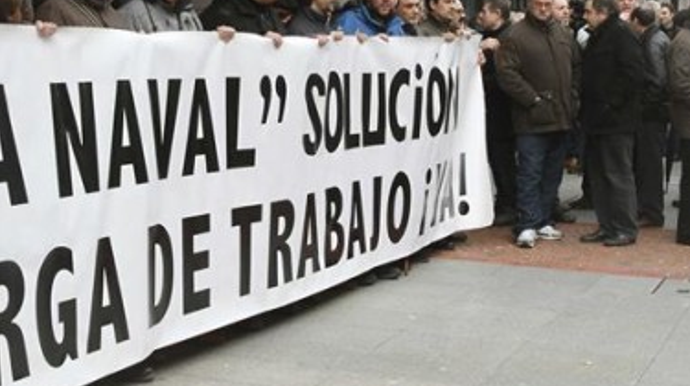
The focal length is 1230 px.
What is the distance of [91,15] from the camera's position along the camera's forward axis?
17.6ft

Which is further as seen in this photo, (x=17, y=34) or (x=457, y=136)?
(x=457, y=136)

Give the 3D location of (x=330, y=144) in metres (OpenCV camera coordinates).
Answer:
(-0.08, -0.27, 6.79)

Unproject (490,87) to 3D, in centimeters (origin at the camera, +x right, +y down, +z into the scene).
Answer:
(117, -85, 996)

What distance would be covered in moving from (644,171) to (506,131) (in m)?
1.40

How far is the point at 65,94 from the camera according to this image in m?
4.61

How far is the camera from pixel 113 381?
5274 mm

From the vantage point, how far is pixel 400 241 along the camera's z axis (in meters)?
7.71

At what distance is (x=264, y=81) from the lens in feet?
20.0

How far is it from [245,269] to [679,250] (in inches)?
173

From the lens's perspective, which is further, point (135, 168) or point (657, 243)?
point (657, 243)

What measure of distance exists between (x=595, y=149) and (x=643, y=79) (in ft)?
2.08

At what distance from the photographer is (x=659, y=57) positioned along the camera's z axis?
1001 cm

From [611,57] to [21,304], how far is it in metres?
5.90

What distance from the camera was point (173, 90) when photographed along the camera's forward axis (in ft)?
17.5

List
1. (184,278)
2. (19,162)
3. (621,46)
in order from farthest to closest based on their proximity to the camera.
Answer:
1. (621,46)
2. (184,278)
3. (19,162)

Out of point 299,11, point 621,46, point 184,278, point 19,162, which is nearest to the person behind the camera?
point 19,162

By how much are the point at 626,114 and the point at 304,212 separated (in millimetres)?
3573

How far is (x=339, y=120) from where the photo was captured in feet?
22.7

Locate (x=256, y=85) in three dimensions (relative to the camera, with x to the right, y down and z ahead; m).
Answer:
(-0.43, -0.53, 6.03)

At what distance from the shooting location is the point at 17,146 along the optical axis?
14.3 feet

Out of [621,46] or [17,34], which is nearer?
[17,34]

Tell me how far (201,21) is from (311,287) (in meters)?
1.56
